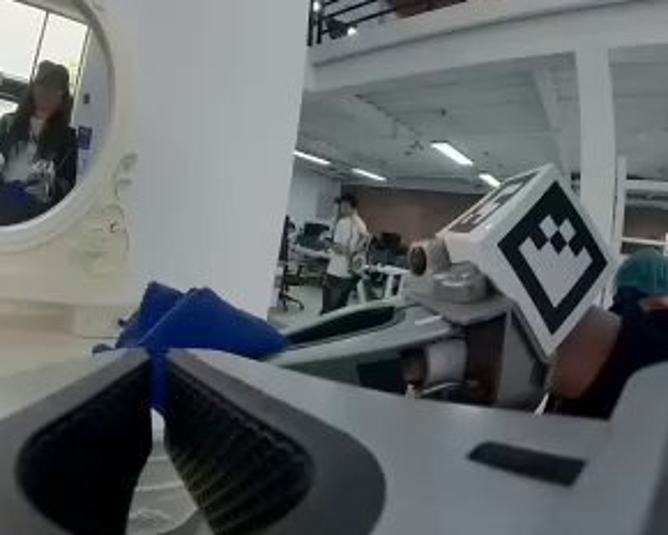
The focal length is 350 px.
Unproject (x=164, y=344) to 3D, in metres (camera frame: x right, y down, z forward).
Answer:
(-0.080, 0.042, 0.163)

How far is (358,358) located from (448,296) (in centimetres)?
5.7

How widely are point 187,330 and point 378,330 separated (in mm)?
98

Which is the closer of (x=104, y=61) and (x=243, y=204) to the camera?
(x=104, y=61)

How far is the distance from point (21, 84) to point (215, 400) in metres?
0.791

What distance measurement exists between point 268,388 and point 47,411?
0.053 metres

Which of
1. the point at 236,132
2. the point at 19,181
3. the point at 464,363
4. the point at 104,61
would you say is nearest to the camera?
the point at 464,363

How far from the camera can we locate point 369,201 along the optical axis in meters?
5.584

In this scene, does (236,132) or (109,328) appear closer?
(109,328)

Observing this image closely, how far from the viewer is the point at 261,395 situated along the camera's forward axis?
0.283 feet

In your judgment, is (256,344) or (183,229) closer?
(256,344)

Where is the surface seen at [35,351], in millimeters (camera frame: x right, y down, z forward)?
(-495, 187, 473)

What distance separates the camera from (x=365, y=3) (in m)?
3.005

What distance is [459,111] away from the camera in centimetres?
393.3

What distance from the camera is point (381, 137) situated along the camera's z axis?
444.1 centimetres

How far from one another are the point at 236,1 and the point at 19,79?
679mm

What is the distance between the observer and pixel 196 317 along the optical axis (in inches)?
6.97

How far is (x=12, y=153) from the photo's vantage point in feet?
1.544

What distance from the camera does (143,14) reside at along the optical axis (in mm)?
587

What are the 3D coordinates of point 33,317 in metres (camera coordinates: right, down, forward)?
(-0.604, 0.147, 0.563)

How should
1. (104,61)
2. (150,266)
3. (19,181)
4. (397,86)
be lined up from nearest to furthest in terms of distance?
(19,181), (104,61), (150,266), (397,86)

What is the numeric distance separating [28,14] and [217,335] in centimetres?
80.2

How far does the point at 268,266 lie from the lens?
3.806 feet
